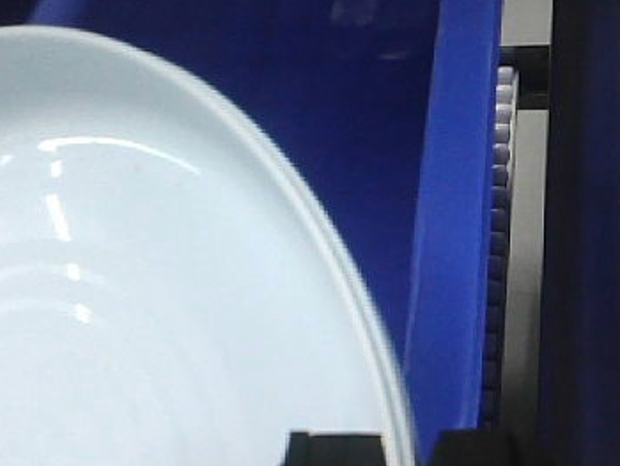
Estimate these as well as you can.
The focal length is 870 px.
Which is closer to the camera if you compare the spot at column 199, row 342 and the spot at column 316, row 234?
spot at column 316, row 234

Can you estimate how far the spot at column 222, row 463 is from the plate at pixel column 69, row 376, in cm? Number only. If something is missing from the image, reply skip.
3.8

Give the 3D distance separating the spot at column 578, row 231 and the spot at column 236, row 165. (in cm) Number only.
26.9

